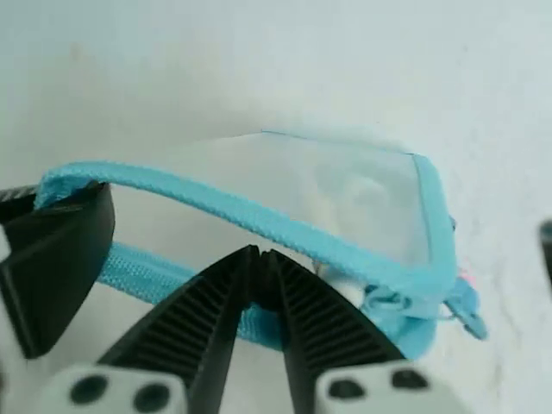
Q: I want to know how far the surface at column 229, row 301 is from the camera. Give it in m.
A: about 0.105 m
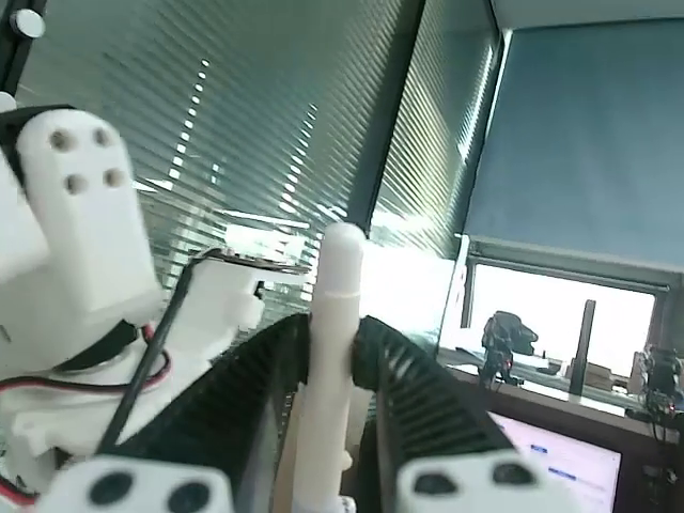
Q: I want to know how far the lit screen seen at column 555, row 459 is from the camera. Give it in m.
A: about 1.155 m
